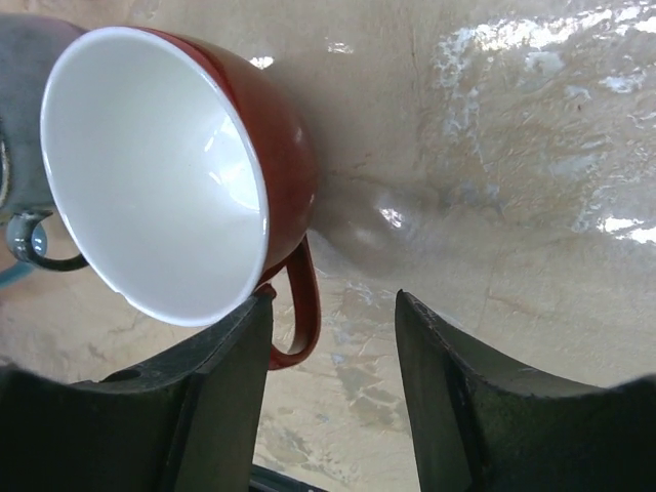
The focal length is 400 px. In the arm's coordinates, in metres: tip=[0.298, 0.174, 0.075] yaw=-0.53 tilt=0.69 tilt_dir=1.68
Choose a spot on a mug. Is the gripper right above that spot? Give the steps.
Mug: pixel (180, 159)
Spot straight below the gripper: (390, 249)
Gap right in the picture: about -0.105 m
Gap up in the picture: about 0.043 m
Picture right, in the arm's axes = (cos(yaw), sin(yaw)) = (cos(-0.53), sin(-0.53)) = (0.863, -0.506)
Picture up, in the arm's axes = (-sin(yaw), cos(yaw)) = (0.506, 0.863)
Move = gap right * picture right + gap up * picture up = -0.105 * (0.863, -0.506) + 0.043 * (0.506, 0.863) = (-0.069, 0.090) m
Goal = tip + move = (0.298, 0.174) + (-0.069, 0.090) = (0.229, 0.264) m
Length of the move = sqrt((-0.069)^2 + 0.090^2) = 0.113 m
Lined up (within 0.02 m)? 0.113 >= 0.02, so no
